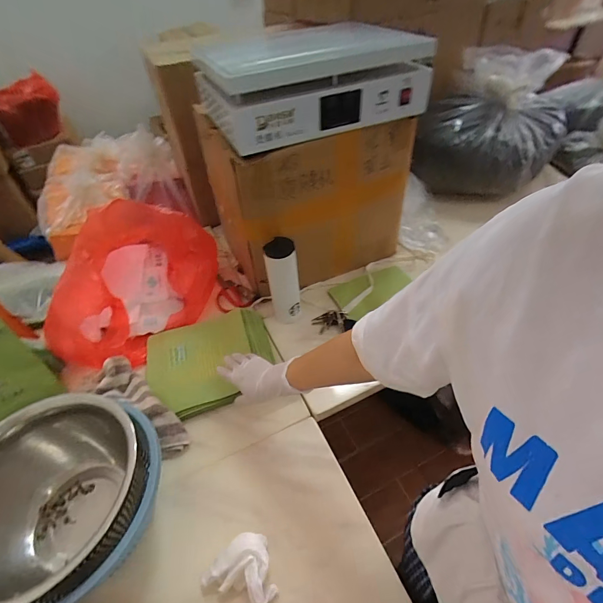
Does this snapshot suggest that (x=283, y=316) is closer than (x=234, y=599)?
No

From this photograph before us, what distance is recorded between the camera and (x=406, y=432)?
1.369 m

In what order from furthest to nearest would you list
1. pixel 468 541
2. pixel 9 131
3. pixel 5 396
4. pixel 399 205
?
1. pixel 9 131
2. pixel 399 205
3. pixel 5 396
4. pixel 468 541

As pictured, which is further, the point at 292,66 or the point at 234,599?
the point at 292,66

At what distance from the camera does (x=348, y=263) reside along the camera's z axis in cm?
103.7

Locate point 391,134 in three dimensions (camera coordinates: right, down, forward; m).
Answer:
(0.191, -0.355, 0.738)

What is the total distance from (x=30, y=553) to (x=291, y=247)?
66.3 centimetres

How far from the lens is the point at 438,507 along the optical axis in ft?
1.467

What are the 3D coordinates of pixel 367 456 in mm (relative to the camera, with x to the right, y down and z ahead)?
(253, 594, 1329)

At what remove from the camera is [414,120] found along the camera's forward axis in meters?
0.760

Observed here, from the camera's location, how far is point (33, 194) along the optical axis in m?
2.130

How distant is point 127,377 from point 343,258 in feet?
2.085

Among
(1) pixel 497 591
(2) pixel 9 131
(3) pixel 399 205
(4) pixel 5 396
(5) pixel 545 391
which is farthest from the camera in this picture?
(2) pixel 9 131

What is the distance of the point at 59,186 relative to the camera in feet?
3.553

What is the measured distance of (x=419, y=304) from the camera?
12.60 inches

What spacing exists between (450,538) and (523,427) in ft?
0.911

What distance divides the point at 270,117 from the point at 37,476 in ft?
2.328

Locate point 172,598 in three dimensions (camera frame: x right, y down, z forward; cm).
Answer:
(-18.8, 43.4, 50.7)

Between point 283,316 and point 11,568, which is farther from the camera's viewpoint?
point 283,316

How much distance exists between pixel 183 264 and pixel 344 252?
17.46 inches

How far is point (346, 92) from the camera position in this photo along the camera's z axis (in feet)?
2.126

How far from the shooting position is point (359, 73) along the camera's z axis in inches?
25.41

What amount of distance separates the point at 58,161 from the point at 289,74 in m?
1.118
